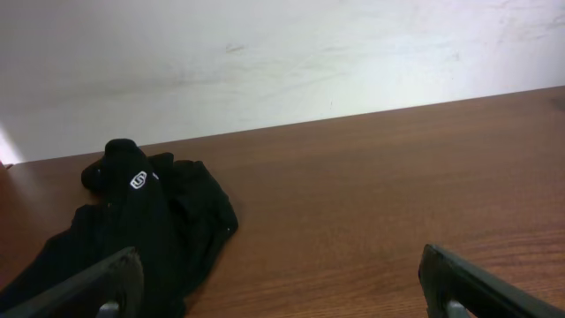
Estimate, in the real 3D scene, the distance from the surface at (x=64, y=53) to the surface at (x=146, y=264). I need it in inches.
Approximately 18.7 inches
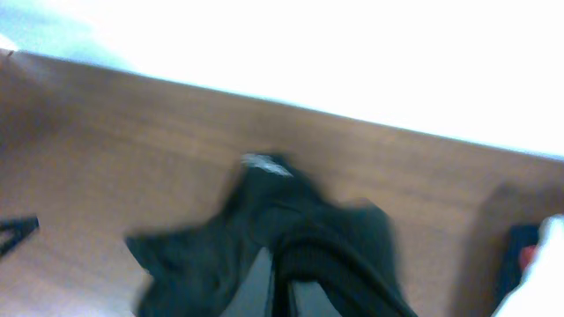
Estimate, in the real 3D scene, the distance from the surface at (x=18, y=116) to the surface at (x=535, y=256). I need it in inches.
Approximately 38.1 inches
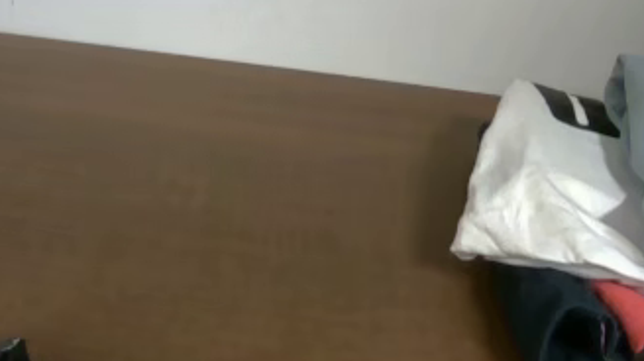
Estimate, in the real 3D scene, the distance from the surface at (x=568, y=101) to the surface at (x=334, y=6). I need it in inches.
Approximately 9.5 inches
